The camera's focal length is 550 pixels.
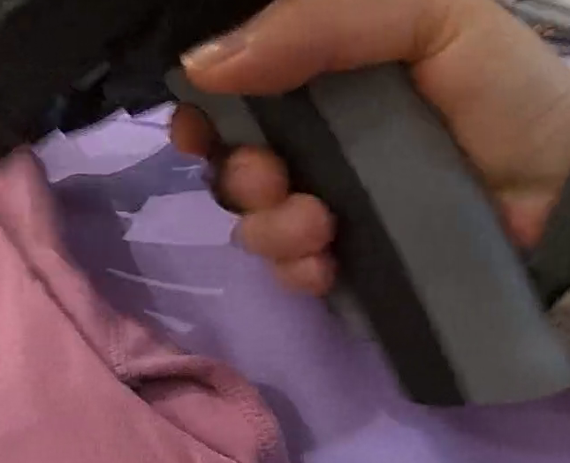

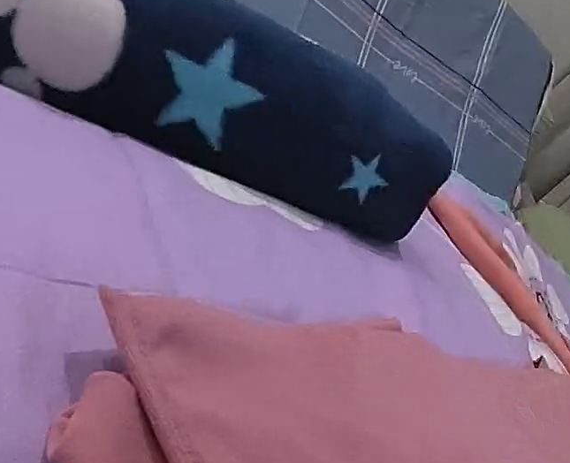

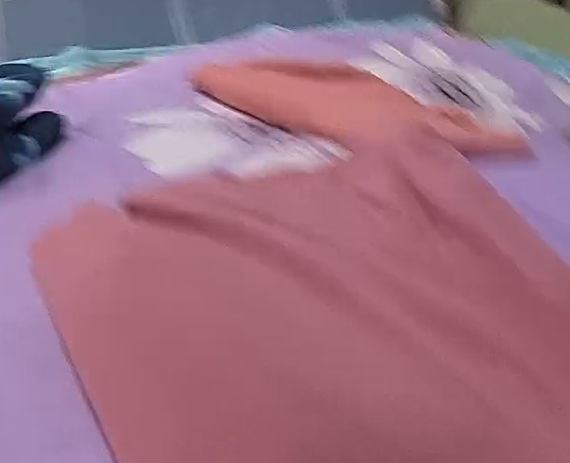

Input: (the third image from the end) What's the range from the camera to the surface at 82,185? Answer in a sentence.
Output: The z-distance from the camera to the surface at 82,185 is 205 millimetres.
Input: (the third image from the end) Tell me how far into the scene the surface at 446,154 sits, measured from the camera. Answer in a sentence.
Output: The surface at 446,154 has a depth from the camera of 114 millimetres.
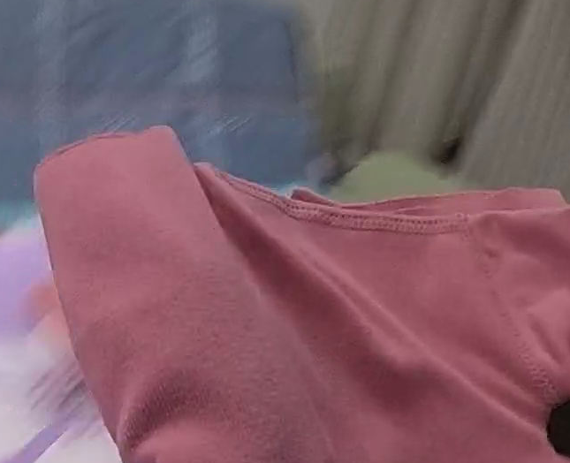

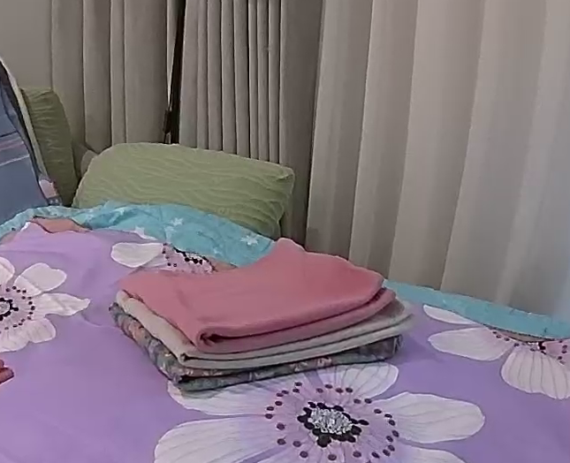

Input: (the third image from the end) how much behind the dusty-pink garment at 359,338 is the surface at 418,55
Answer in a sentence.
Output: The distance from the camera to the surface at 418,55 exceeds that to the dusty-pink garment at 359,338 by 515 millimetres.
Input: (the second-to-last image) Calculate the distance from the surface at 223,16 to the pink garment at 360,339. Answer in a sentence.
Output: A straight line from the surface at 223,16 to the pink garment at 360,339 would be 1117 millimetres long.
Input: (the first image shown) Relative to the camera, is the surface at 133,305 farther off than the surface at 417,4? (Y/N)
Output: Y
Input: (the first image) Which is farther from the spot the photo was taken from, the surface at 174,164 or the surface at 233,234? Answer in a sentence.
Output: Of the surface at 174,164 and the surface at 233,234, the more distant from the viewpoint is the surface at 174,164.
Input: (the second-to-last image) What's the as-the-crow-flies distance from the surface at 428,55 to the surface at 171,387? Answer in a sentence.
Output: Measured point to point, the surface at 428,55 and the surface at 171,387 are 1387 millimetres apart.
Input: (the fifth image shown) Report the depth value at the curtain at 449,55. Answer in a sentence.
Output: From the look of it, the curtain at 449,55 is 1003 millimetres from the camera.
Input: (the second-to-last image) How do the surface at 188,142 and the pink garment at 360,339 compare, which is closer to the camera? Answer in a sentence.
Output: Measured from the camera, the closer of the surface at 188,142 and the pink garment at 360,339 is the pink garment at 360,339.
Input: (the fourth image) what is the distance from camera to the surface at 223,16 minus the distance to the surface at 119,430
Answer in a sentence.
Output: Measured from the camera, the surface at 223,16 sits behind the surface at 119,430 by 1042 millimetres.
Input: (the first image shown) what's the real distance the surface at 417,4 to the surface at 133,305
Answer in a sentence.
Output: The real-world distance between the surface at 417,4 and the surface at 133,305 is approximately 112 millimetres.
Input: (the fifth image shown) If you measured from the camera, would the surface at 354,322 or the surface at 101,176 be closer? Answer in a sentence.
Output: When the surface at 354,322 and the surface at 101,176 are compared by distance to the camera, the closer is the surface at 354,322.
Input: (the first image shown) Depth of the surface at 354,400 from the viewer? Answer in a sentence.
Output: The estimated depth of the surface at 354,400 from the camera is 129 millimetres.
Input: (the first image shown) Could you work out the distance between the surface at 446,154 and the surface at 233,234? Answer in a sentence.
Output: As the crow flies, the surface at 446,154 to the surface at 233,234 is 80 millimetres.
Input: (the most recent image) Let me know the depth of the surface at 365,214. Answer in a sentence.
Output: Measured from the camera, the surface at 365,214 is 1168 millimetres away.
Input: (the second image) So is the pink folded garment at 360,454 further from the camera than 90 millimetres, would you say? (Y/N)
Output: Y
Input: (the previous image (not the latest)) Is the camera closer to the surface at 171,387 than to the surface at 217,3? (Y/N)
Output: Y
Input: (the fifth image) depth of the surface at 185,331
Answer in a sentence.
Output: The surface at 185,331 has a depth from the camera of 420 millimetres.
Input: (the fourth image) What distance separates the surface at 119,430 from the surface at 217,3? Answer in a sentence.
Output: In the real scene, the surface at 119,430 and the surface at 217,3 are separated by 1183 millimetres, point to point.
